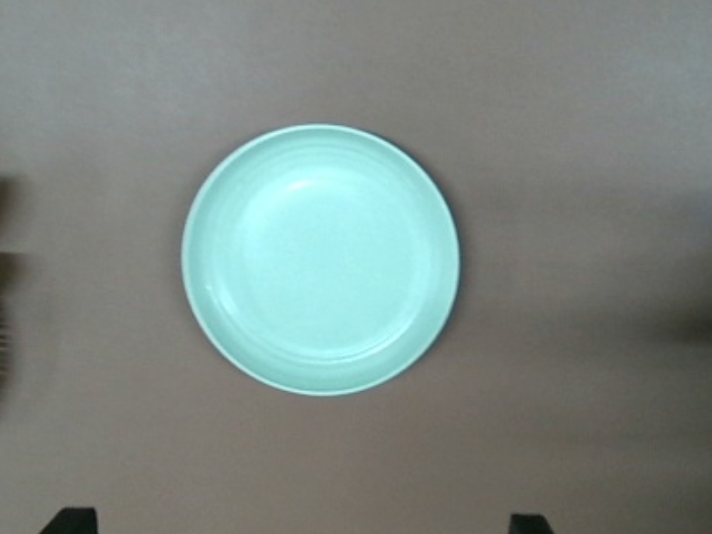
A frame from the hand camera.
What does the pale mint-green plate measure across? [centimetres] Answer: about 20.0 cm
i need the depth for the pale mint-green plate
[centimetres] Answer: about 51.8 cm
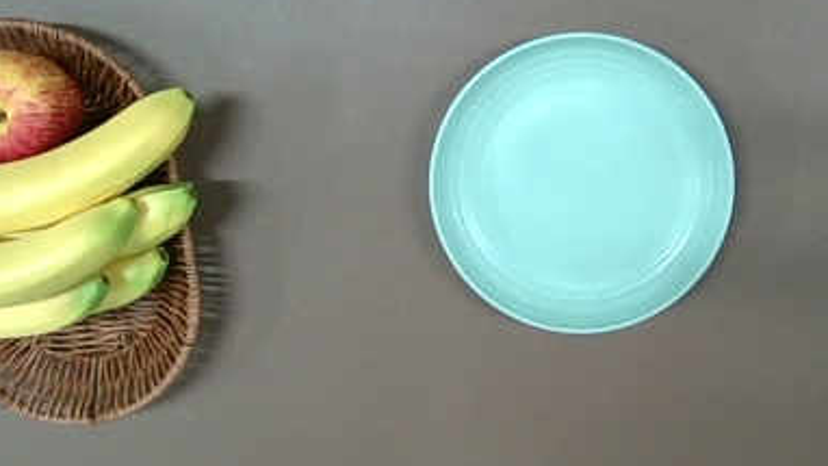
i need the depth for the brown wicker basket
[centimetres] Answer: about 59.9 cm
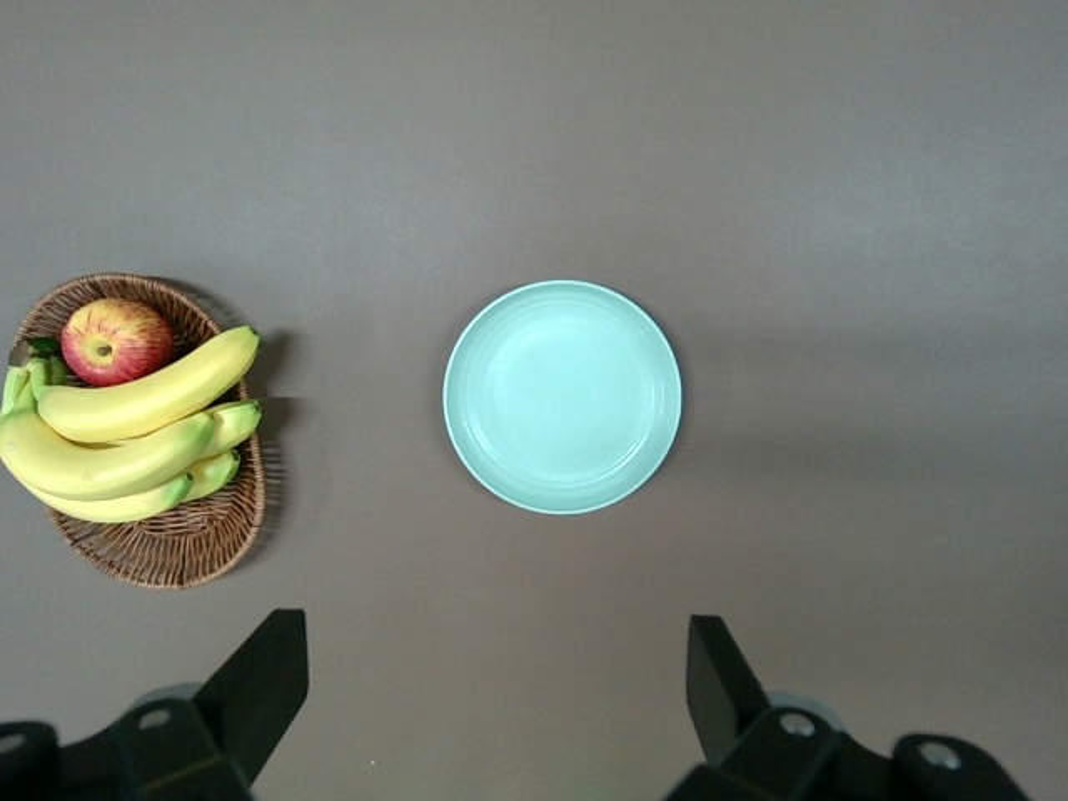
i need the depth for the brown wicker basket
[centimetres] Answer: about 58.9 cm
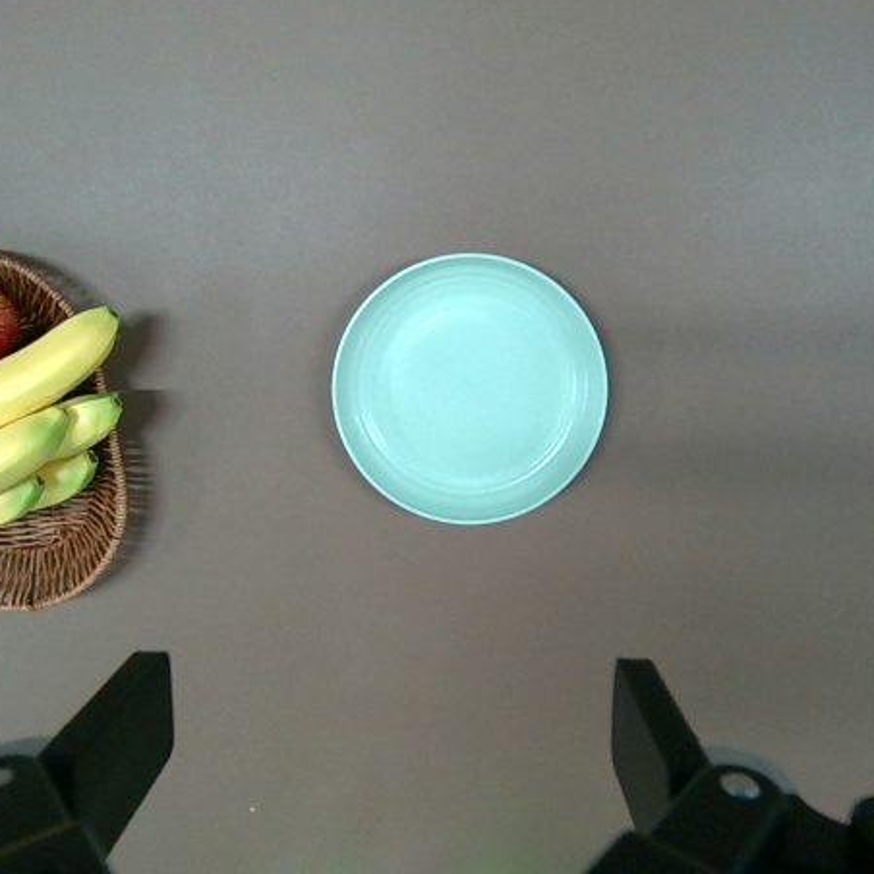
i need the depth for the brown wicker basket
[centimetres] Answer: about 59.3 cm
